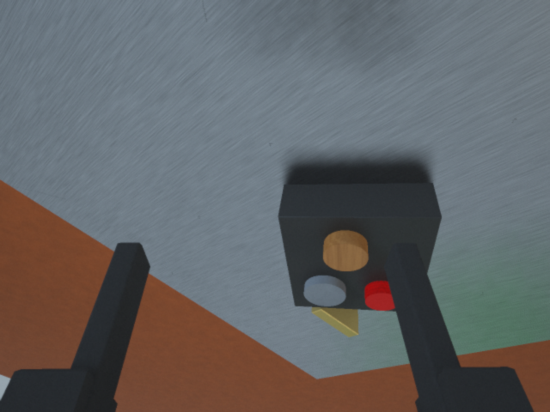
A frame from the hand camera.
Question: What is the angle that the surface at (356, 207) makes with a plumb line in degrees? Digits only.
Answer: 0

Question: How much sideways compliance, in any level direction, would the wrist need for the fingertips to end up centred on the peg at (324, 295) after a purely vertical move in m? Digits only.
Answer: 0.148

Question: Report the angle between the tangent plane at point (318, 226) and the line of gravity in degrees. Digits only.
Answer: 90

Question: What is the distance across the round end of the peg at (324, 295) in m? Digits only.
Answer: 0.034

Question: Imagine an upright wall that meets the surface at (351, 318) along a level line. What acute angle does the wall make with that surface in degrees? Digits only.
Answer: 0

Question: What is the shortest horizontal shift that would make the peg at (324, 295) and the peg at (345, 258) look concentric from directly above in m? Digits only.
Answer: 0.058

